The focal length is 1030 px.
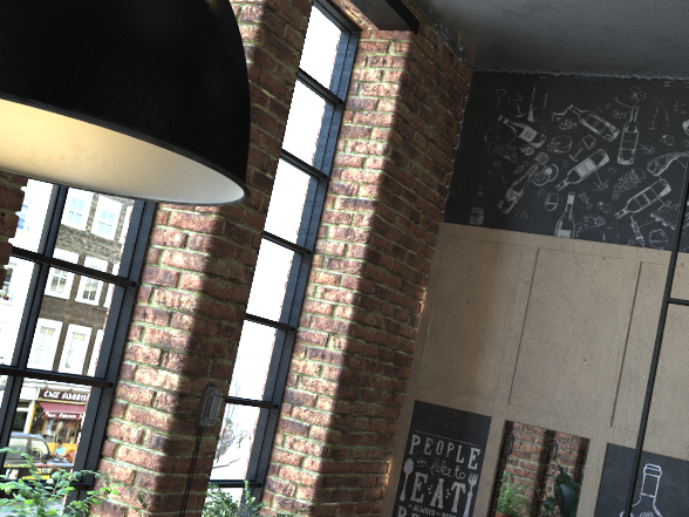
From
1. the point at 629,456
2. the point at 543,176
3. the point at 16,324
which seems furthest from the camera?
the point at 543,176

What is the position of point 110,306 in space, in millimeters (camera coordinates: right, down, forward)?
(-771, 159, 3352)

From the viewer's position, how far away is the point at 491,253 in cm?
506

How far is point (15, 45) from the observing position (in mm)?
861

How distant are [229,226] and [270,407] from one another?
1.24 m

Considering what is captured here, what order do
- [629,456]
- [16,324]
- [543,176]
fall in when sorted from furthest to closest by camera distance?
[543,176], [629,456], [16,324]

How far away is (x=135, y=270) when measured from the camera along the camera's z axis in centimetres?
341

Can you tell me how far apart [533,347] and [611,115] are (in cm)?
114

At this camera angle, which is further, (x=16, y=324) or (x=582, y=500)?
(x=582, y=500)

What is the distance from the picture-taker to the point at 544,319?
4.91 m

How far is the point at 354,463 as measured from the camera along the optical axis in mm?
4645

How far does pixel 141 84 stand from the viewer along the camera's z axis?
0.91 meters

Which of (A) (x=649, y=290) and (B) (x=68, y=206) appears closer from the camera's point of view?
(B) (x=68, y=206)

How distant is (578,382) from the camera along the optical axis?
4.80 m

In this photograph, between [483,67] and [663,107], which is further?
[483,67]

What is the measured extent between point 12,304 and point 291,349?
5.71ft

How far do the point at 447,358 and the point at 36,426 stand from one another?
7.95 ft

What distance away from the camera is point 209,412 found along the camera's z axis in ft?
11.0

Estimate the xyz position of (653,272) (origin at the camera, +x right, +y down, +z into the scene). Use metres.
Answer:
(1.35, 0.06, 4.76)

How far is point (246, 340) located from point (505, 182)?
5.39 ft

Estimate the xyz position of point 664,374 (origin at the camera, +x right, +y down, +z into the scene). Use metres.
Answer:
(1.37, 0.50, 4.66)

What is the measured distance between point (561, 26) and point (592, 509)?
2.09 metres

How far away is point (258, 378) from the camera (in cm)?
434
